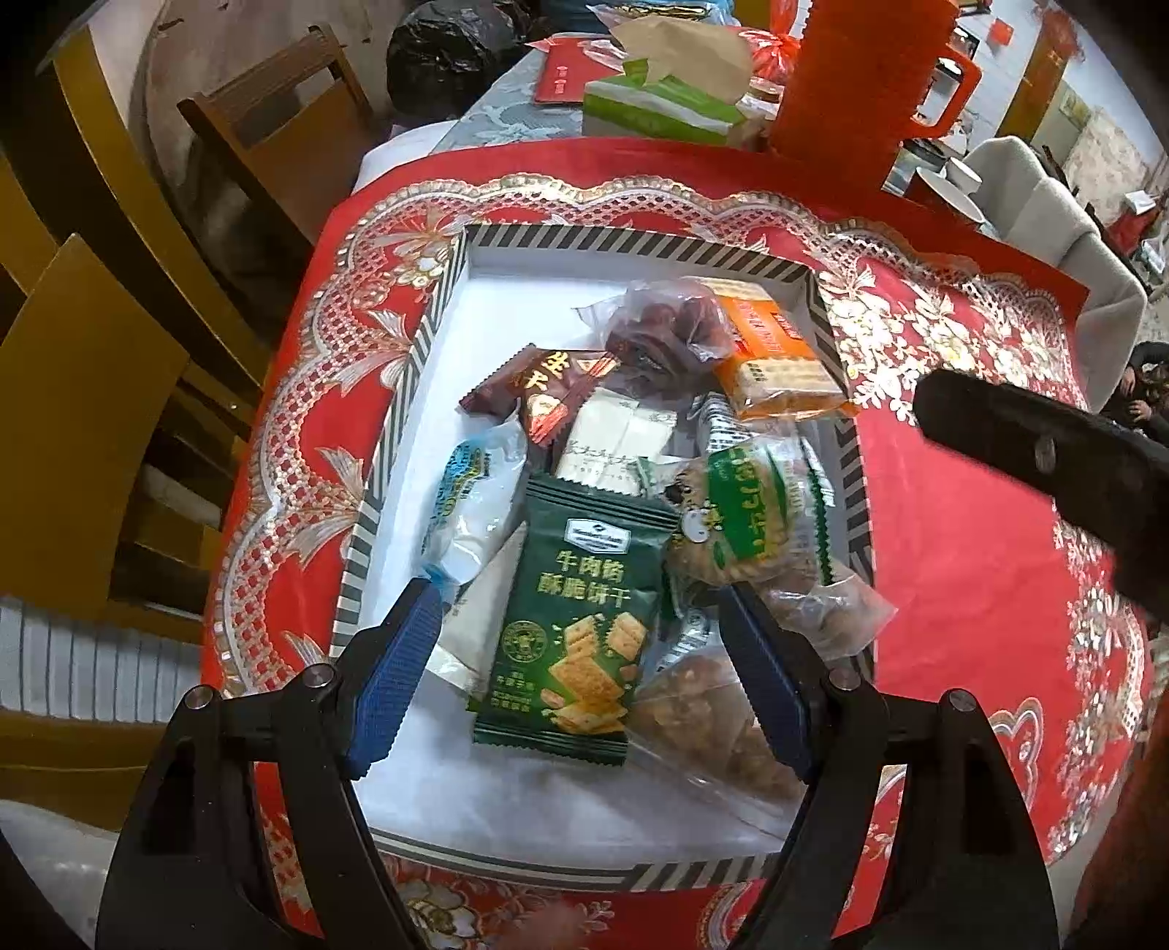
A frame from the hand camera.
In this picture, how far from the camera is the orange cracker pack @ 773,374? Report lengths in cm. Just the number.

19

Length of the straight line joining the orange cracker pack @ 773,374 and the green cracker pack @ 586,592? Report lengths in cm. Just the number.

13

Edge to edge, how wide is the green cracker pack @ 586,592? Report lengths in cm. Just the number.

5

